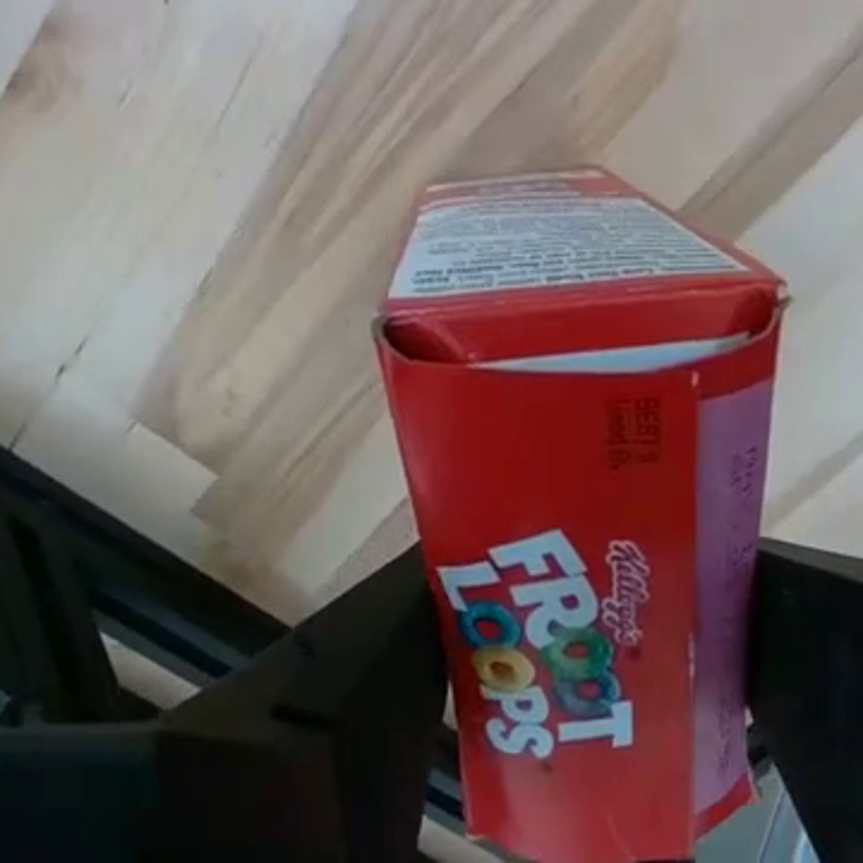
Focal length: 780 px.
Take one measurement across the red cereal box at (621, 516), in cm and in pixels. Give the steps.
True span ≈ 3.5 cm
Edge pixels: (412, 504), (756, 525)
Span in pixels = √((756 - 412)² + (525 - 504)²) = 345 px
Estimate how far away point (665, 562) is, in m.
0.076
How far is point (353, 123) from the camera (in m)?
0.174
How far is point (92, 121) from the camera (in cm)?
17.2
